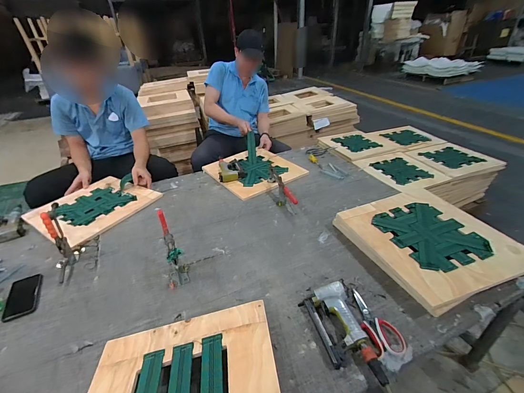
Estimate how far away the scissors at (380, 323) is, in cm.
69.1
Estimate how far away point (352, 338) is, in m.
0.64
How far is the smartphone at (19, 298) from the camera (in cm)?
83.1
